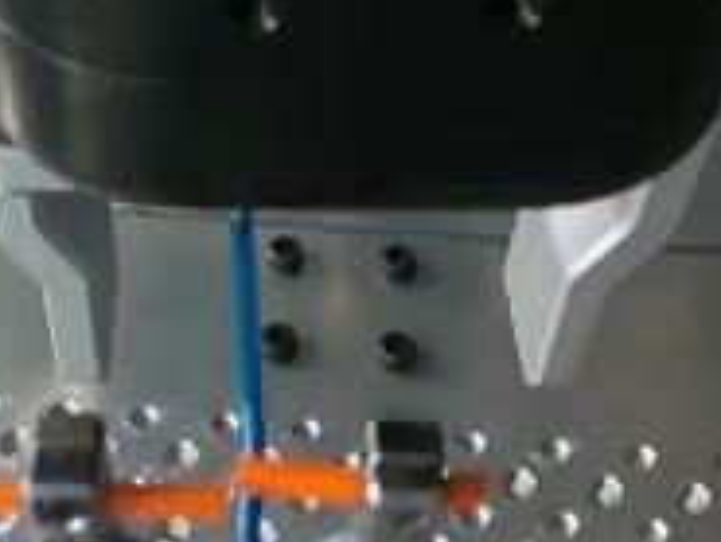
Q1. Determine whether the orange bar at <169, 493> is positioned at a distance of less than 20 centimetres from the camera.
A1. Yes

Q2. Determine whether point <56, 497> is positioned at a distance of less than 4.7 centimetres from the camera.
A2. No

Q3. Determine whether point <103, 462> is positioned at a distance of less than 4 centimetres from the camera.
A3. No

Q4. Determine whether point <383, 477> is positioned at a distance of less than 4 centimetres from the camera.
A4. No

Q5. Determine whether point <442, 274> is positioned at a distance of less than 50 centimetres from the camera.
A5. Yes

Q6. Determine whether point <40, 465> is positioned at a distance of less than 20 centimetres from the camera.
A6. Yes

